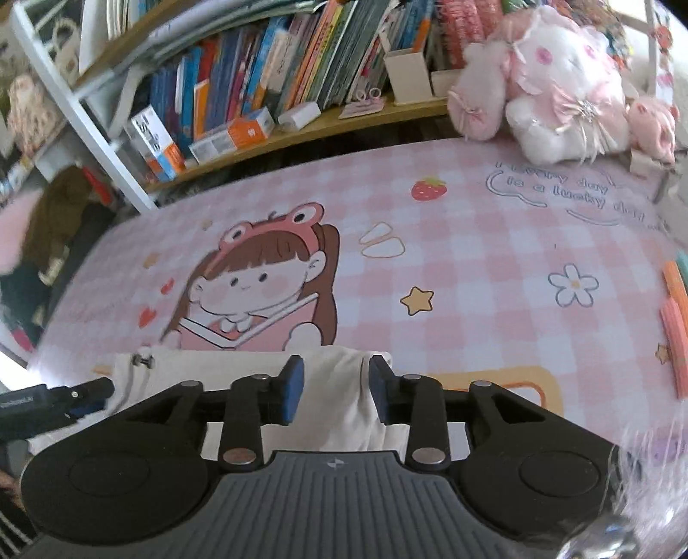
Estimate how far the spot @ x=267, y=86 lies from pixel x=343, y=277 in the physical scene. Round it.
15 inches

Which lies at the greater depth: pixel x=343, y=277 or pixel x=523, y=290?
Pixel x=343, y=277

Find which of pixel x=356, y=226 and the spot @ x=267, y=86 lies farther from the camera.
The spot @ x=267, y=86

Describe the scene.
A black gripper reaches over a desk covered with a pink and white checked mat printed with a cartoon girl, stars and a flower. A piece of cream fabric lies near the gripper. Behind it are a row of books on a wooden shelf and some pink and white plush toys.

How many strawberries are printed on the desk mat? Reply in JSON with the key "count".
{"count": 1}

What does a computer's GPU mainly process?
Graphics and parallel computations

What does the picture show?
A robot gripper over a pink checked desk mat with cream fabric on it, in front of a shelf of books and plush toys.

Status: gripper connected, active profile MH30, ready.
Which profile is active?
The active profile is MH30.

